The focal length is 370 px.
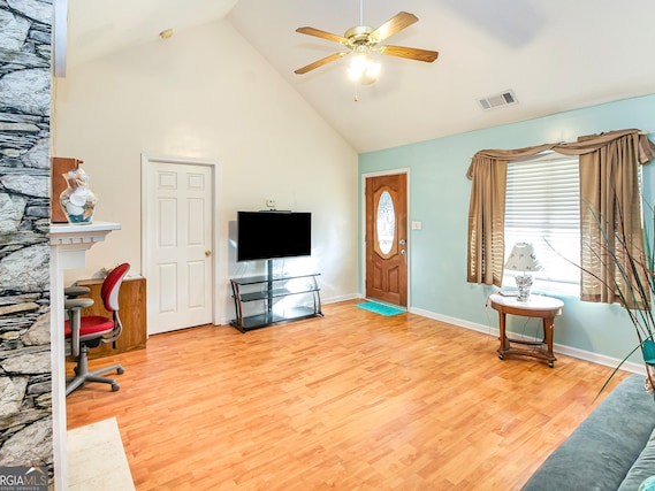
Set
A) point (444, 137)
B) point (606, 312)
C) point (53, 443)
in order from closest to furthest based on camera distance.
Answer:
point (53, 443) < point (606, 312) < point (444, 137)

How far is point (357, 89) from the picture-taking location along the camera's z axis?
4754 millimetres

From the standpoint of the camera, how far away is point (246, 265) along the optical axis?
16.7 feet

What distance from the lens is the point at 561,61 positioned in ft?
10.5

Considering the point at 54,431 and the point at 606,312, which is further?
the point at 606,312

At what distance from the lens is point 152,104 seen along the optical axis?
434 cm

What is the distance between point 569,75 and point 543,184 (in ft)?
3.58

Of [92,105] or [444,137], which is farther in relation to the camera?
[444,137]

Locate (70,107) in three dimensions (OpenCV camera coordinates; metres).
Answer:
(-2.59, -1.40, 3.90)

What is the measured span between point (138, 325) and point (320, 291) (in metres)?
2.64

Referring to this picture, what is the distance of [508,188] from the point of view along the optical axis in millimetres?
4216

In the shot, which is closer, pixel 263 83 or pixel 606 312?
pixel 606 312

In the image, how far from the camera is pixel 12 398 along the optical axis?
1.51m

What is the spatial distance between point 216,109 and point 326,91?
1.47m

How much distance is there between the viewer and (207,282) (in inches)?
191

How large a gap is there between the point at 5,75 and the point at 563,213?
4.32 meters

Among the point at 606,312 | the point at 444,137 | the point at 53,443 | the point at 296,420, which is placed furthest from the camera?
the point at 444,137

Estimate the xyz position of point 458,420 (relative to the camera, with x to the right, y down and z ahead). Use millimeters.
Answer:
(928, 1235, 2597)

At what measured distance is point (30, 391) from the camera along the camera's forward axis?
154 centimetres

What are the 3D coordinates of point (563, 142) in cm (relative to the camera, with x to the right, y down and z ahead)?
(239, -105, 367)

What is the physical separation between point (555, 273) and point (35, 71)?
14.5 ft

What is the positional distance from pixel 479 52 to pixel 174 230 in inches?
151

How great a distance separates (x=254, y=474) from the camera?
2.11m
